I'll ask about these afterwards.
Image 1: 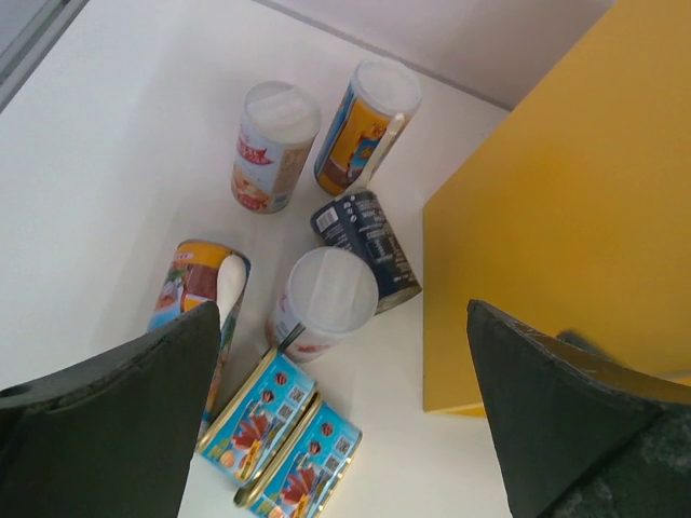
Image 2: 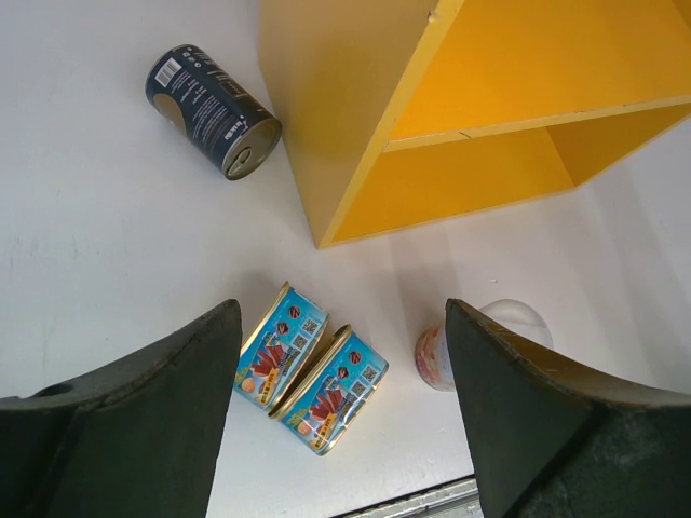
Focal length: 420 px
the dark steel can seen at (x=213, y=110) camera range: 0.367 m
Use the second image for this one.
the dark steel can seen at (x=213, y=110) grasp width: 0.066 m
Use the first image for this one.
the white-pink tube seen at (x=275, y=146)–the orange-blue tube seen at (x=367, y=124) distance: 0.087 m
